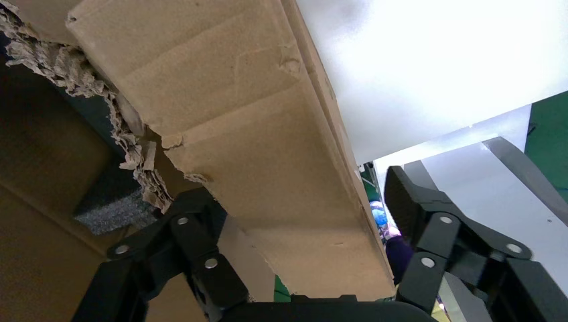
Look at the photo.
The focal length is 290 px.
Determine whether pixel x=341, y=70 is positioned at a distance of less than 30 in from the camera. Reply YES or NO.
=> YES.
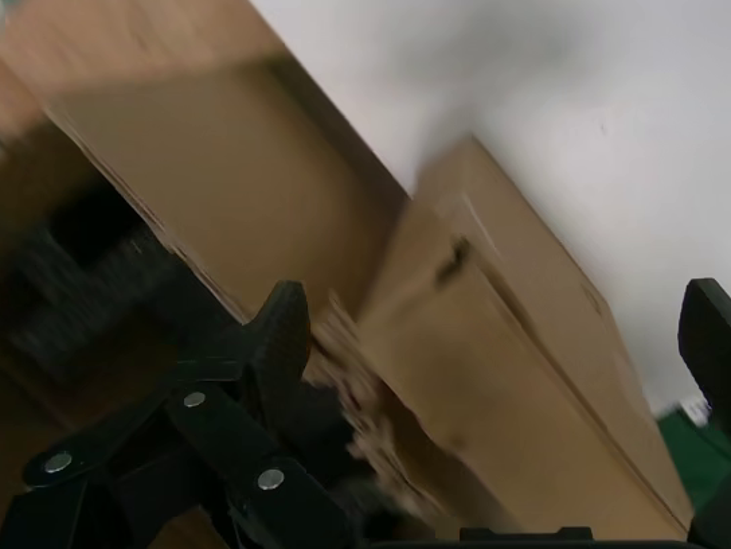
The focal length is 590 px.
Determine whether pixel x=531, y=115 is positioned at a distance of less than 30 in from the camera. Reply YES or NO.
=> YES.
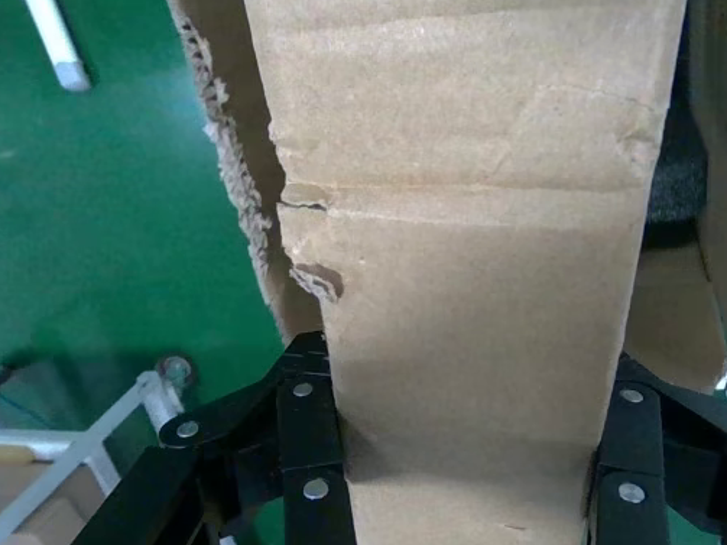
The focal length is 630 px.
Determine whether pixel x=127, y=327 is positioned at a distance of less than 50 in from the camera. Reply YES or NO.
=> NO.
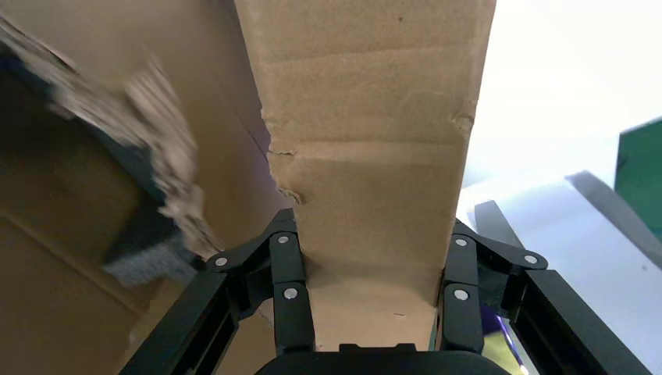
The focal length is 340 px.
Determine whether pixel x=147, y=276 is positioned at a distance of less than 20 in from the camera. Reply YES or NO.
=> YES.
